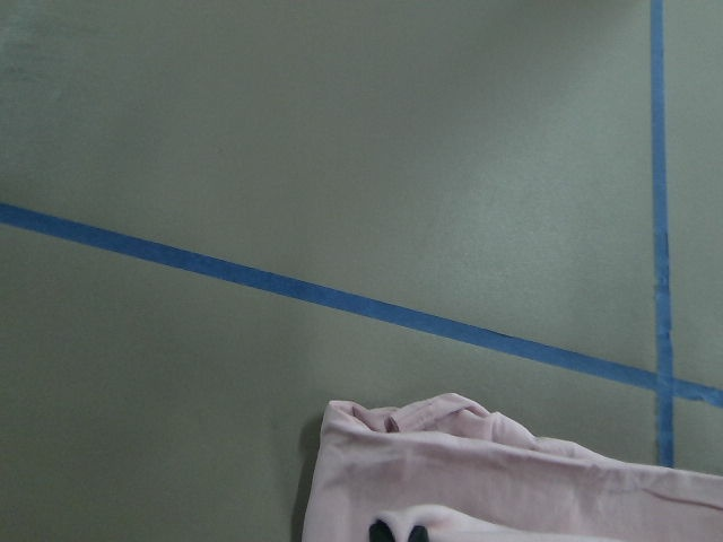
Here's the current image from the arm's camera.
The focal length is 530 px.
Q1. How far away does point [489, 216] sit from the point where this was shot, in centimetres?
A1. 30.2 centimetres

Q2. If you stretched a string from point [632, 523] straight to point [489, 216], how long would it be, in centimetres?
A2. 17.3 centimetres

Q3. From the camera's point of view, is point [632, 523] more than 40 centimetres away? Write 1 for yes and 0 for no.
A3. 0

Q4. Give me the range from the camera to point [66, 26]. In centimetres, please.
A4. 30.1 centimetres

